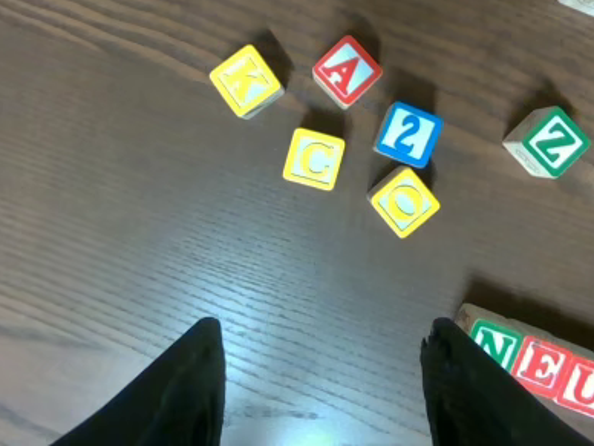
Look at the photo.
Starting above the yellow-faced cube @ (x=404, y=203), does the gripper need to move right in the image to reach the green-edged cube @ (x=545, y=141)?
yes
After a vertical flip of this frame, where would the green-edged cube @ (x=545, y=141) appear: left or right?
right
